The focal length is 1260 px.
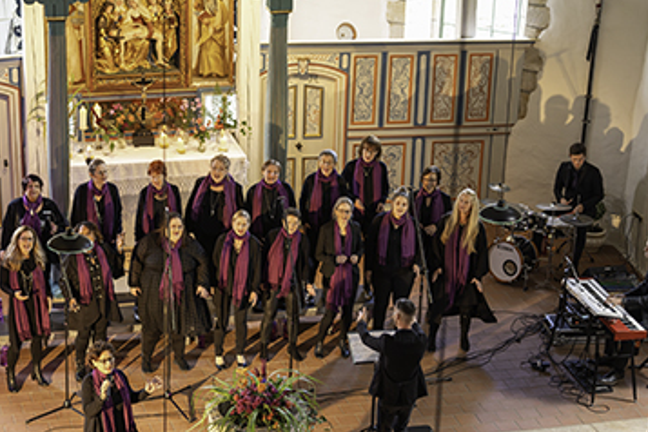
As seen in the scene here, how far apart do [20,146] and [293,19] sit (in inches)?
159

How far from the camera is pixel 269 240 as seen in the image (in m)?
12.0

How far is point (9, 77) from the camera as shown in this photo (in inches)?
565

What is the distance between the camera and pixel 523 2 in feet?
52.8

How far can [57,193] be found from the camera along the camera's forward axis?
1268cm

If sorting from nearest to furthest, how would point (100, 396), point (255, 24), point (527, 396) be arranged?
1. point (100, 396)
2. point (527, 396)
3. point (255, 24)

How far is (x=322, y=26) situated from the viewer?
56.9 feet

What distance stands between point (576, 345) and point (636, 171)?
311 centimetres

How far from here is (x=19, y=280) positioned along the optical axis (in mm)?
11063

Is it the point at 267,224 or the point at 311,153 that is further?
the point at 311,153

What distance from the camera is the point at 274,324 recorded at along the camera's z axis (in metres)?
12.9

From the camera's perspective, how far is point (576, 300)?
1246 centimetres

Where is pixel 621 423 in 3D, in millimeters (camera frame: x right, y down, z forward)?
(2709, 1900, 11730)

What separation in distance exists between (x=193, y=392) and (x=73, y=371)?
121cm

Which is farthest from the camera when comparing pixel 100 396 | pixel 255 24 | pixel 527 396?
pixel 255 24

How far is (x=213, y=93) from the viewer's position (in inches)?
582

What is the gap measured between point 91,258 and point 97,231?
0.26m

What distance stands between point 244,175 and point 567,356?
3.93 m

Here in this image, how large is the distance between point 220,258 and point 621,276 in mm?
4976

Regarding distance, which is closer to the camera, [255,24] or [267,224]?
[267,224]

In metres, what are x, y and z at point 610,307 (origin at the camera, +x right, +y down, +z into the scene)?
(2.70, 0.87, 12.16)

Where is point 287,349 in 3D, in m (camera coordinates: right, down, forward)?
(-0.36, 1.34, 12.69)

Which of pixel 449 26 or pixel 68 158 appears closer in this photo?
pixel 68 158
